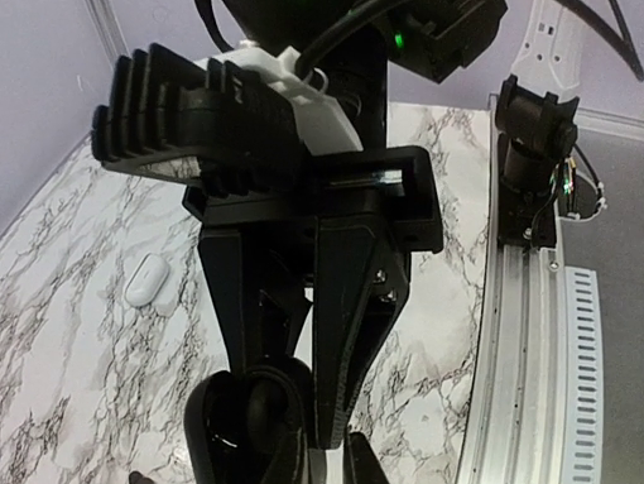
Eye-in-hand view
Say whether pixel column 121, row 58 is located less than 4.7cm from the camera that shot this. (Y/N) N.
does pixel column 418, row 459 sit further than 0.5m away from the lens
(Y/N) N.
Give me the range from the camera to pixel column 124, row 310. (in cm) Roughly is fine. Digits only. 44
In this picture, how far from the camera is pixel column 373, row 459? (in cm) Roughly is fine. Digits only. 8
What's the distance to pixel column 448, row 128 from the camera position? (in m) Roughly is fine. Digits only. 0.58
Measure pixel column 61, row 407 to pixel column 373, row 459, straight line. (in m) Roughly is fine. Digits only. 0.43
